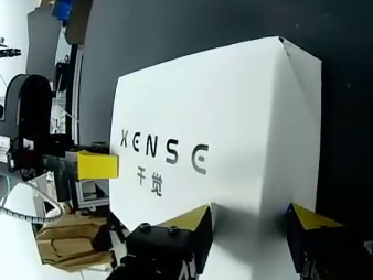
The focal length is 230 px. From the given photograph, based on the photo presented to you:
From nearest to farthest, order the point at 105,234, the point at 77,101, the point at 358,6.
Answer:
the point at 358,6
the point at 77,101
the point at 105,234

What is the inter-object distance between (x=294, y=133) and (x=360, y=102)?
0.041 metres

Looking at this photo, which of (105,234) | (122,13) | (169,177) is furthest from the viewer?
(105,234)

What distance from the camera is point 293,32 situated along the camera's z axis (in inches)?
4.81

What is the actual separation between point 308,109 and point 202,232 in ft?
0.257

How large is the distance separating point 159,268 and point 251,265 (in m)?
0.049

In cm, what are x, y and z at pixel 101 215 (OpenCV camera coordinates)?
(-88.2, 73.1, 211.9)

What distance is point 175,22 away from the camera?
0.752ft

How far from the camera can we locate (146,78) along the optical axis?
183 millimetres

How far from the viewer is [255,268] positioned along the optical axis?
0.095m

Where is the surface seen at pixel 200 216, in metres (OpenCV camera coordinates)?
(0.005, 0.034, 0.099)

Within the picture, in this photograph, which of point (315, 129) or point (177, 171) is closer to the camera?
point (315, 129)

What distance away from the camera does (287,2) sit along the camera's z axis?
0.404ft

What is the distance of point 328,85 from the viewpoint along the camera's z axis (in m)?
0.107

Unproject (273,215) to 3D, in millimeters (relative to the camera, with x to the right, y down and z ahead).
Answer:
(37, 35, 96)

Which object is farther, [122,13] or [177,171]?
[122,13]

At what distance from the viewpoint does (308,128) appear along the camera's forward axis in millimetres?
105

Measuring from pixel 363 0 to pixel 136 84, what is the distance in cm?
18.4

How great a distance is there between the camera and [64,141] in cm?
27.8

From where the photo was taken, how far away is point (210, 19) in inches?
7.27

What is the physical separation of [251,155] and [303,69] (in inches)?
2.02

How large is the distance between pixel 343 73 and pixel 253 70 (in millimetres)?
52

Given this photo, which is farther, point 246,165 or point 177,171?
point 177,171
